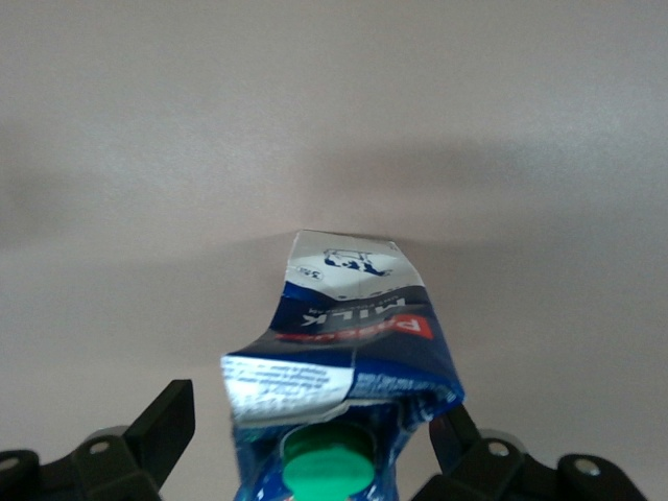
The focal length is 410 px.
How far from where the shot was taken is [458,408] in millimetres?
126

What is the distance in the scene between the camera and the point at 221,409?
0.328 metres

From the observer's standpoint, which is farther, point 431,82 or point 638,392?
point 638,392

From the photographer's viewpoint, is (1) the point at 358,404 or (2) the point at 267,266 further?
(2) the point at 267,266

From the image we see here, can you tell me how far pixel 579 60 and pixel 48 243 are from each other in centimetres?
39.5

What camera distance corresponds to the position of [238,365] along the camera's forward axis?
103 mm

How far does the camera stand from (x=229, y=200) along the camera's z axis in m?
0.289

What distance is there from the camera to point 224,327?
12.25 inches

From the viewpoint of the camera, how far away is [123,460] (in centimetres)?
10.2

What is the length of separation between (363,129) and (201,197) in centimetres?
12.4

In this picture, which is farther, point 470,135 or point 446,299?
point 446,299

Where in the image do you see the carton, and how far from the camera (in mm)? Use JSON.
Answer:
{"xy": [346, 346], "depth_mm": 115}

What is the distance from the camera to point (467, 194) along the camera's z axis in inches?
11.32

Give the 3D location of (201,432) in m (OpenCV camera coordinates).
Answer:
(-0.112, 0.147, 0.333)

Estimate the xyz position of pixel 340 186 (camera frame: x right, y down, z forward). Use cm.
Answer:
(0.2, -4.9, 28.6)

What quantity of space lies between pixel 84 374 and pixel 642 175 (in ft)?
1.467

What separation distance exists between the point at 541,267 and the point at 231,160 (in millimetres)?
239

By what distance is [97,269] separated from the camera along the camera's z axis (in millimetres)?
301
